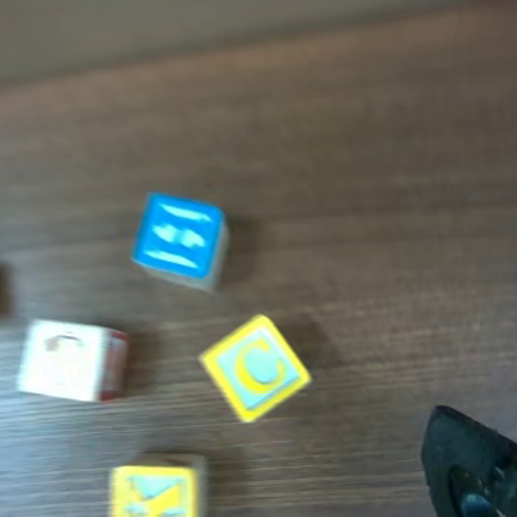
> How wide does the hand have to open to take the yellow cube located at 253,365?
3.0 centimeters.
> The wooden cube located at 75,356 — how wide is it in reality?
2.9 centimeters.
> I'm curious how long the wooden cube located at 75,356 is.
4.1 centimeters.
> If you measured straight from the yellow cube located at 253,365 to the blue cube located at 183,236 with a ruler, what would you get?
5.8 centimeters.
